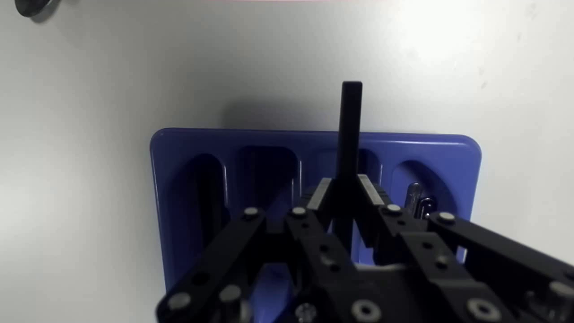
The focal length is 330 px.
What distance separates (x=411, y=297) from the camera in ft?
0.272

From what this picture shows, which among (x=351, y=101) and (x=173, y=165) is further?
(x=173, y=165)

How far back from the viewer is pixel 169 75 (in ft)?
1.047

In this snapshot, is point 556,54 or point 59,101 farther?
point 59,101

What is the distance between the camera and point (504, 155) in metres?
0.304

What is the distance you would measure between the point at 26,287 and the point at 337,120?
0.433 m

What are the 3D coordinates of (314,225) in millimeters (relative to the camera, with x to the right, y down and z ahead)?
(10, 23, 118)

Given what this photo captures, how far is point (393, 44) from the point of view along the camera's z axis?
28.9cm

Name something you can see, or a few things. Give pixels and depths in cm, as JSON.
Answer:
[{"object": "blue cutlery tray", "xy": [202, 136], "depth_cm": 28.1}]

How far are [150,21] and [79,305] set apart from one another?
350 mm

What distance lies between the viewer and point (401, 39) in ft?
0.943

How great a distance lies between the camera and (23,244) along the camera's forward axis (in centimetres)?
39.3

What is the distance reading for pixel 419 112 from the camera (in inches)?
11.90

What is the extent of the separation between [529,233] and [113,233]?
1.439 feet

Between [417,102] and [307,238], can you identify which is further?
[417,102]

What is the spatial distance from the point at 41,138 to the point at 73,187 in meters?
0.061

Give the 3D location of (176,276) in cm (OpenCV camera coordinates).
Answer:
(-11.1, 11.4, 33.1)

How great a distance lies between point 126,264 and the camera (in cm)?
38.4
